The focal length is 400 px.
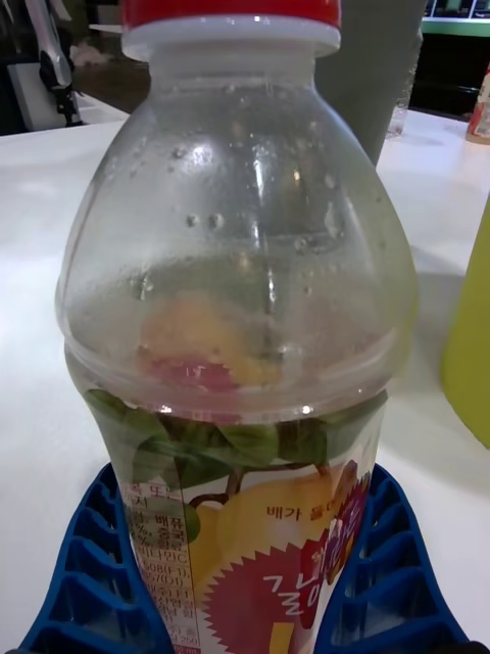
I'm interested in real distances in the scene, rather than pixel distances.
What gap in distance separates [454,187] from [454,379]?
42.0cm

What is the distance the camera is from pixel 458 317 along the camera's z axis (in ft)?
0.80

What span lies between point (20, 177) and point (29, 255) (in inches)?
9.82

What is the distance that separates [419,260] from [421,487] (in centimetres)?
25.6

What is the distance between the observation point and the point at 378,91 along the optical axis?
0.29 metres

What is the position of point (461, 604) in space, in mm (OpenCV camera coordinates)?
(94, 117, 169)

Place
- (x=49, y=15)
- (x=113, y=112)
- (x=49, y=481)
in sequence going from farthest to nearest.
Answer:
(x=113, y=112) > (x=49, y=15) > (x=49, y=481)

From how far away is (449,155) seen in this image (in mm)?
674

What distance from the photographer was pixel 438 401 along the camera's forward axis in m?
0.26

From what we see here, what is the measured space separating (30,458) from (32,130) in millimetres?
2403

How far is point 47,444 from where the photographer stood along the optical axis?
0.739ft

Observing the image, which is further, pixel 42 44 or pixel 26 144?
pixel 42 44

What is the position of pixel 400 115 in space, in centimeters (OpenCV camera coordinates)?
(29.9, -39.9, 74.1)

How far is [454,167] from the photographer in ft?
2.07

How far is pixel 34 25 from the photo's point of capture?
180.0 centimetres

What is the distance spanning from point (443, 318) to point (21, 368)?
0.32 meters

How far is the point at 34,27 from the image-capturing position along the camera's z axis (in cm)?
180.8

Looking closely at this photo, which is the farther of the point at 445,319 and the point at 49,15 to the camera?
the point at 49,15

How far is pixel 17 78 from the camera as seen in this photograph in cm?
193.6

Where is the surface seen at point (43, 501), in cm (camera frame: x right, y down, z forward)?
(-9.9, 8.6, 19.9)

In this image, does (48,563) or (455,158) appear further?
(455,158)

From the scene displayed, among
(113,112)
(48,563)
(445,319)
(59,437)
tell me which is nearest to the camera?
(48,563)

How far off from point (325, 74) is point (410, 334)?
0.20 metres
